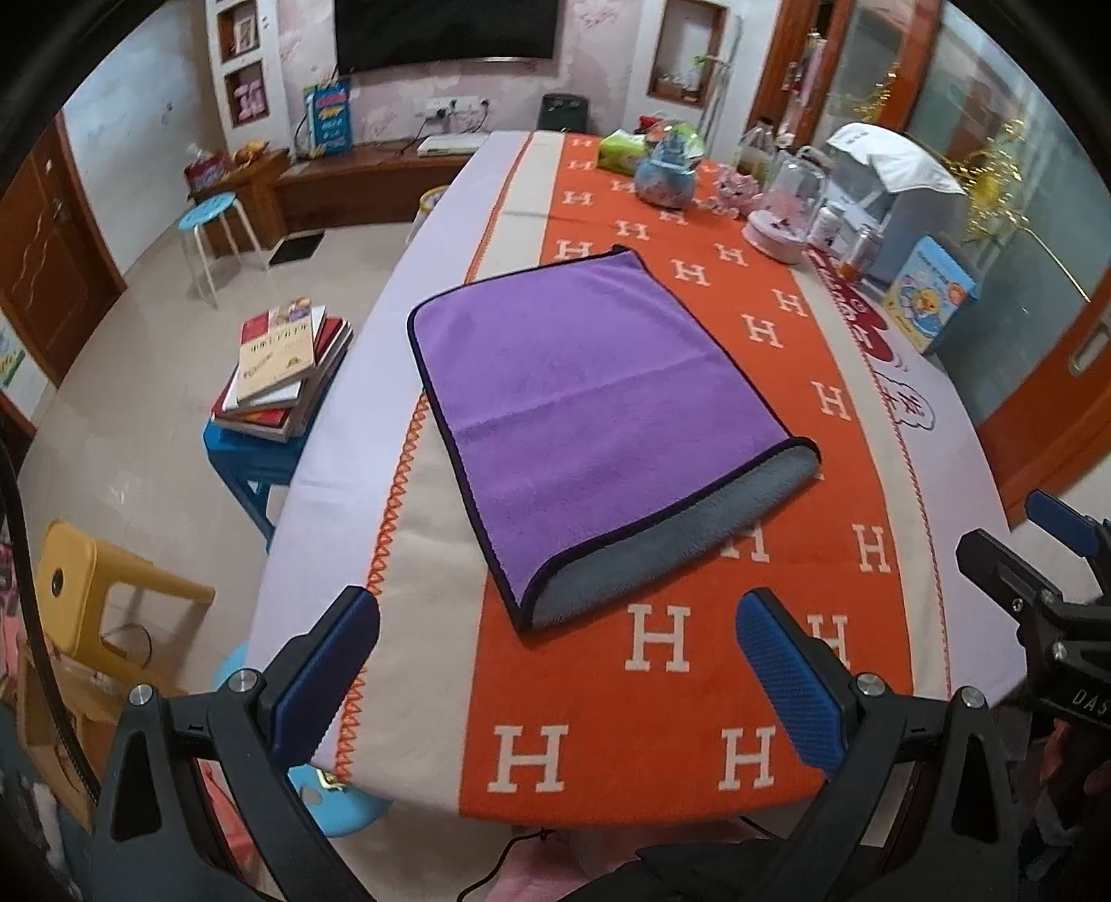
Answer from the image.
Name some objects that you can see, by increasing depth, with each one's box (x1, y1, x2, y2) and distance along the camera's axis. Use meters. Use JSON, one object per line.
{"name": "orange table runner", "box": [336, 134, 949, 826], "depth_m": 0.241}
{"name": "purple towel", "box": [409, 248, 819, 631], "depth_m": 0.336}
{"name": "clear plastic jar", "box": [762, 154, 827, 242], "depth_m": 0.481}
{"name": "blue teapot", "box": [634, 128, 697, 209], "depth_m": 0.540}
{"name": "book", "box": [222, 306, 342, 414], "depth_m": 0.570}
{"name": "pink plush toy", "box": [715, 170, 760, 216], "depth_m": 0.572}
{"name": "book", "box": [237, 298, 315, 400], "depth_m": 0.599}
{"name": "green tissue pack", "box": [597, 129, 649, 176], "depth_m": 0.610}
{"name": "blue plastic stool", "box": [203, 371, 335, 551], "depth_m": 0.637}

